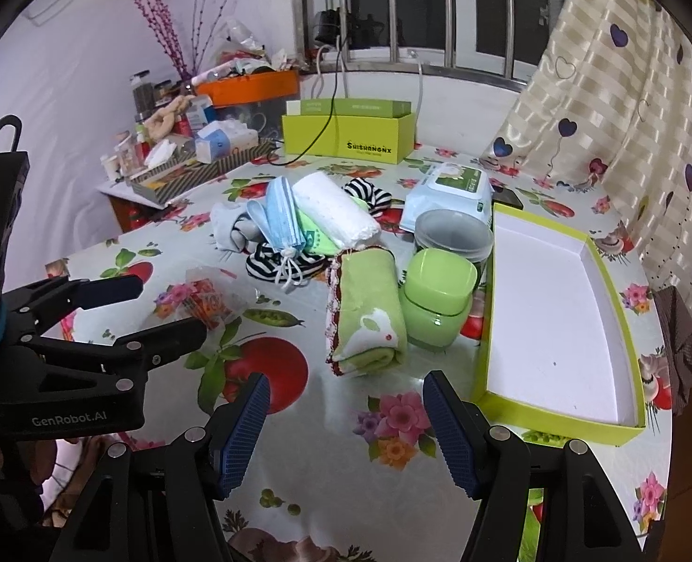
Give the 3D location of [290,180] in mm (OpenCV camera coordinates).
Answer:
(-97, -179, 482)

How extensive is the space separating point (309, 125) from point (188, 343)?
56.2 centimetres

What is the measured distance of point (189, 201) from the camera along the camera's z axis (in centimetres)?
45.5

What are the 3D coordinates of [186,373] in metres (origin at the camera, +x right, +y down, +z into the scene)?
(-0.127, 0.072, 0.196)

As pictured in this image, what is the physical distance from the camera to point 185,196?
47.4 centimetres

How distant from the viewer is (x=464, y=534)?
0.347ft

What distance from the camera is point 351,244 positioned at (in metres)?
0.260

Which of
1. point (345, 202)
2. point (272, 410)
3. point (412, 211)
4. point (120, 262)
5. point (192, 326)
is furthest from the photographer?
point (120, 262)

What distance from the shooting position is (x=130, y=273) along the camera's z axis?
0.305m

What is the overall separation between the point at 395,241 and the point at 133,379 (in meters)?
0.288

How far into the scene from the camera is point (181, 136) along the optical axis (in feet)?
2.252

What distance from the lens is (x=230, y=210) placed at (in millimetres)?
298

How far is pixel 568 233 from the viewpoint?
30.1 centimetres

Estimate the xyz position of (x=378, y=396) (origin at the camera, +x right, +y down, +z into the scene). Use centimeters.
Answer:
(2.2, 7.8, 18.4)

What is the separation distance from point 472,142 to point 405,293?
0.575 meters

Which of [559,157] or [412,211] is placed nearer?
[412,211]

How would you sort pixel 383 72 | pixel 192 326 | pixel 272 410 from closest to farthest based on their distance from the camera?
1. pixel 192 326
2. pixel 272 410
3. pixel 383 72

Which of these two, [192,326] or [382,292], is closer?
[192,326]

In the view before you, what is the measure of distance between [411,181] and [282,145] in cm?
38.2

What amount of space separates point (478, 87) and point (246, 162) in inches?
22.04

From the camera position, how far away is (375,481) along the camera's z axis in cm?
13.8

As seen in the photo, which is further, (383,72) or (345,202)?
(383,72)

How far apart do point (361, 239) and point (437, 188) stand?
113 mm
